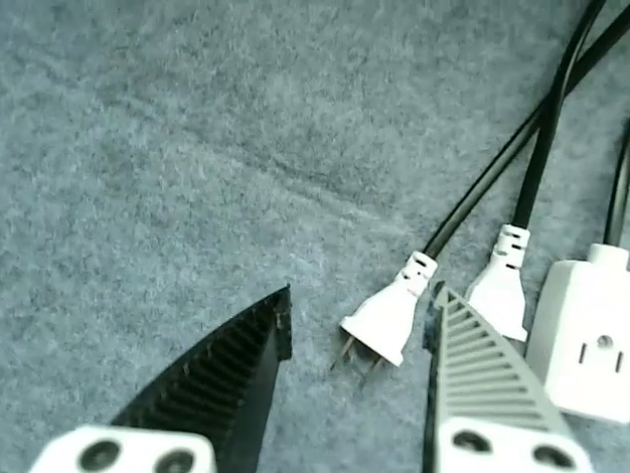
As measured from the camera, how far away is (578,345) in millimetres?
143

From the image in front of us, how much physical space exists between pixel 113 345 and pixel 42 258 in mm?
42

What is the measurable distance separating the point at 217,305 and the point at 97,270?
1.87 inches

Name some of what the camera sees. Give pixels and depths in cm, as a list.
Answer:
- loose two-prong plug (382, 320): 15.6 cm
- white block socket (589, 333): 14.3 cm

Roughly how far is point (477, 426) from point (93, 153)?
159 mm

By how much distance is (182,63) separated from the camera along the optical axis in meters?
0.171

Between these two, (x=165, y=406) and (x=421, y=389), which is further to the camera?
(x=421, y=389)

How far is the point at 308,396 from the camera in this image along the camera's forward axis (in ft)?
0.549

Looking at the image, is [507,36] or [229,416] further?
[507,36]

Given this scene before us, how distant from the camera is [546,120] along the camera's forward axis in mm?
161

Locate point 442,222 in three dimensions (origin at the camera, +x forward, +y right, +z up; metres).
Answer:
(0.165, 0.046, 0.005)

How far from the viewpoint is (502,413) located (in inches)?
3.30

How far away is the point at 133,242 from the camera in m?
0.171

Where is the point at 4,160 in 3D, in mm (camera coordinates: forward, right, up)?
(173, -118, 29)

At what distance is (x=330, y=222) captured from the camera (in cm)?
16.7

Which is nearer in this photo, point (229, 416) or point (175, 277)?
point (229, 416)

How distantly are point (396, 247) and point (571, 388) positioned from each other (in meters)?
0.071

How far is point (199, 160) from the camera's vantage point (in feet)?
0.558
